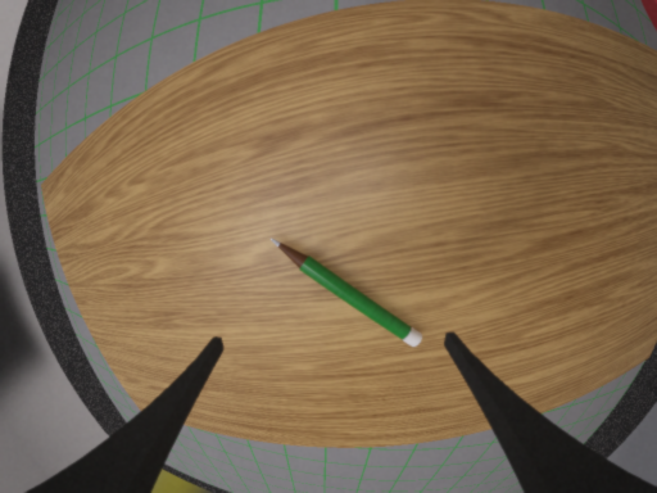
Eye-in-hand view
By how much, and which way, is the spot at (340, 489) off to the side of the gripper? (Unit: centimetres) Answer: 1.3 right
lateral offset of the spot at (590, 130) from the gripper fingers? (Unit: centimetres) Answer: 15.5 right
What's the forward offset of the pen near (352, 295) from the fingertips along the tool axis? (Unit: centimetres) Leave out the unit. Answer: 4.1
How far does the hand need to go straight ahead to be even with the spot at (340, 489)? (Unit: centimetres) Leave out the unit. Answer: 6.8
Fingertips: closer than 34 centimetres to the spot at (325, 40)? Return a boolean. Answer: true
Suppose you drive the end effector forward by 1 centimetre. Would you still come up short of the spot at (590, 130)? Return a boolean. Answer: true
